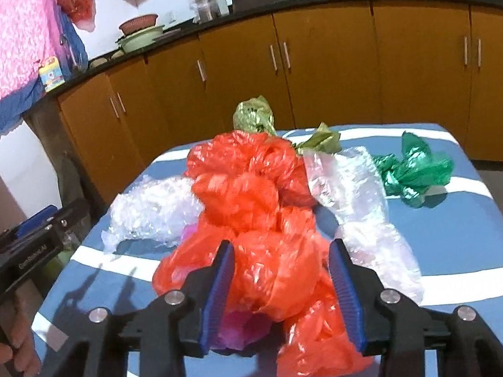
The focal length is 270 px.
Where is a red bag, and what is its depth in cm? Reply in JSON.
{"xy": [244, 203], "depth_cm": 15.9}
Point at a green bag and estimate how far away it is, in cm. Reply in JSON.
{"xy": [409, 176], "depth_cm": 25.7}
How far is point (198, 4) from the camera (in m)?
1.24
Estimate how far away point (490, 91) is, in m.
0.75
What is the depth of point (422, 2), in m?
0.67
